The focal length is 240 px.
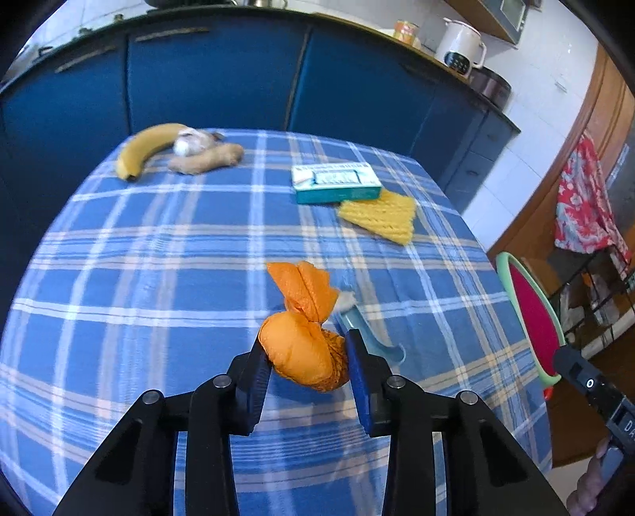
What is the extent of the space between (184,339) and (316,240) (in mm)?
136

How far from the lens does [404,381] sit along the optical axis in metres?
0.08

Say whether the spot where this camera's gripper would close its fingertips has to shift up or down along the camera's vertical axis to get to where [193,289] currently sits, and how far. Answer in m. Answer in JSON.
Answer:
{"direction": "up", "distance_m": 0.022}

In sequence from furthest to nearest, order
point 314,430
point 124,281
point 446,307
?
point 446,307 → point 124,281 → point 314,430

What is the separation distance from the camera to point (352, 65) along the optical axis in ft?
1.44

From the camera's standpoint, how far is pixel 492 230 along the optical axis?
1.17 meters

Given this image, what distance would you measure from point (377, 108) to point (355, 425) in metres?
0.73

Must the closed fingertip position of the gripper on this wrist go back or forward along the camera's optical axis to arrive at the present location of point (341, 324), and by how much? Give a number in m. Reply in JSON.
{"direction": "forward", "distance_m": 0.035}

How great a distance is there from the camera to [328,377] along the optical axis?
10.2 centimetres

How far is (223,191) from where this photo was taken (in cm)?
23.4

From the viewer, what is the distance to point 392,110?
58.8 cm

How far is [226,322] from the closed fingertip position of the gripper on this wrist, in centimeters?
6.0

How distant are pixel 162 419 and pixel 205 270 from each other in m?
0.13

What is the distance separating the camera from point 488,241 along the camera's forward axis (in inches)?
48.01

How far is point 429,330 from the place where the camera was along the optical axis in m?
0.18

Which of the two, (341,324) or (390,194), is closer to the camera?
(341,324)

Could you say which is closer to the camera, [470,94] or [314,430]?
[314,430]

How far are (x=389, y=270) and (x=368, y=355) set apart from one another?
13.1 centimetres

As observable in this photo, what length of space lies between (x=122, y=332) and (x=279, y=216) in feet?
0.56

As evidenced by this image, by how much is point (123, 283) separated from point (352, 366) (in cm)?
17.1

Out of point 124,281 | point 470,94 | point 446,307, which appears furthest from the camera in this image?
point 470,94

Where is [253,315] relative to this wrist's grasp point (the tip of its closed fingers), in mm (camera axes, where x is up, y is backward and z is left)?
(5, -29, 39)

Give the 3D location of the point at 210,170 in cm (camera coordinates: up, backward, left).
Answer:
(11.9, -25.4, 12.0)

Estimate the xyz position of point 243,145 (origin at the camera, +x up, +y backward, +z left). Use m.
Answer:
(0.176, -0.302, 0.096)

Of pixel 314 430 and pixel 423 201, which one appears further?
pixel 423 201

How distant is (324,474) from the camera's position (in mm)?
104

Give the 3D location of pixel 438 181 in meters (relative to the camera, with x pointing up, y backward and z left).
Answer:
(0.413, -0.968, -0.585)
